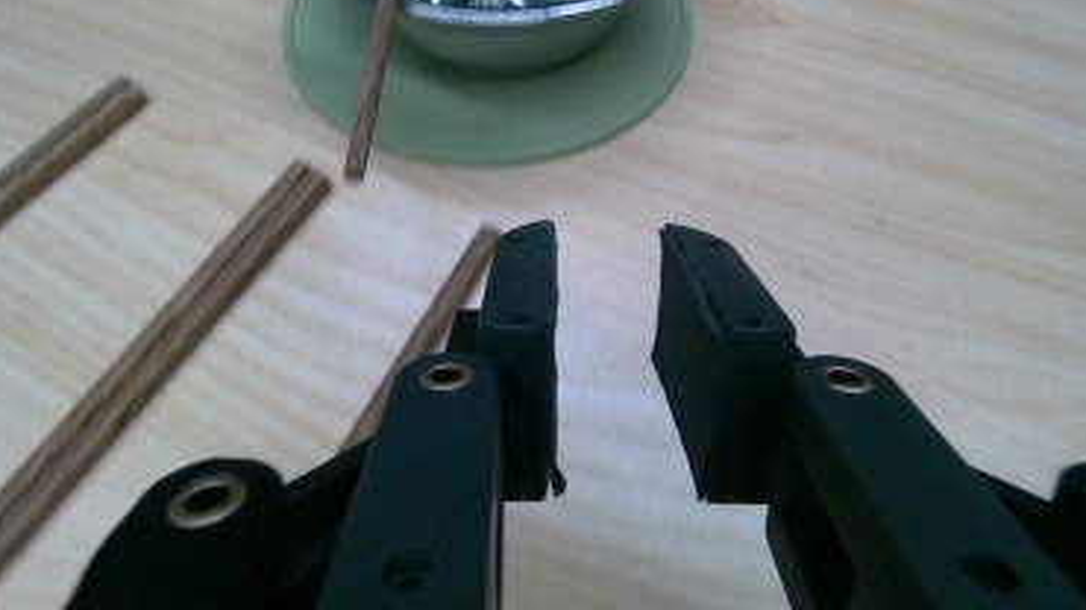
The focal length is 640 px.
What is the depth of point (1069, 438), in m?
0.168
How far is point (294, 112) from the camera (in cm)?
22.6
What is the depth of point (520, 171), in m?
0.214
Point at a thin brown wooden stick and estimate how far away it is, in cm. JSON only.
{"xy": [16, 514], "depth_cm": 14.8}
